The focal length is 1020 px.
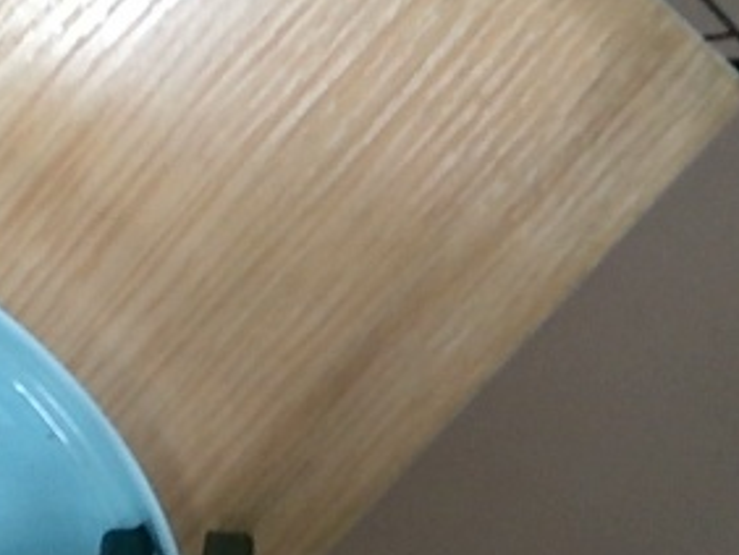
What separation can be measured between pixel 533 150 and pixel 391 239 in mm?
27

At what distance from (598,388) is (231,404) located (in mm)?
203

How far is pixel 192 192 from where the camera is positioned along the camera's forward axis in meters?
0.16

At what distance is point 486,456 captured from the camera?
346mm

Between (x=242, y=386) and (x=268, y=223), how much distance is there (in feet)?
0.09

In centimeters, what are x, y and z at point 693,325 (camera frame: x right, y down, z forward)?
(10.5, 1.5, 34.8)

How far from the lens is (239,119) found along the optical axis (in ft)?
0.53

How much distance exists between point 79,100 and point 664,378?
247 mm

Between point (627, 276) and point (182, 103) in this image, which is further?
point (627, 276)

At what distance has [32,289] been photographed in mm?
161

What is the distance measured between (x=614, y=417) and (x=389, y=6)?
8.76 inches

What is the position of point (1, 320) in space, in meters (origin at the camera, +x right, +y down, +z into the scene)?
(-0.057, 0.007, 0.151)

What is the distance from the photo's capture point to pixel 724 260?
34.5cm

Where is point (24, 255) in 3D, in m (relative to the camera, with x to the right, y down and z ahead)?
(-0.056, -0.004, 0.160)

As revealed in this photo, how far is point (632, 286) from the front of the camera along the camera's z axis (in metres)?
0.34

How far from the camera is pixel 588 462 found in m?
0.35

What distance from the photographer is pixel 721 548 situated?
1.189 feet

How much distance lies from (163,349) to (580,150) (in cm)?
7.6

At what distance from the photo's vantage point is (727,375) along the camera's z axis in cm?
35.2

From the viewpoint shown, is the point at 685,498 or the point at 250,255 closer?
the point at 250,255

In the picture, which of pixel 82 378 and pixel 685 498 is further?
pixel 685 498
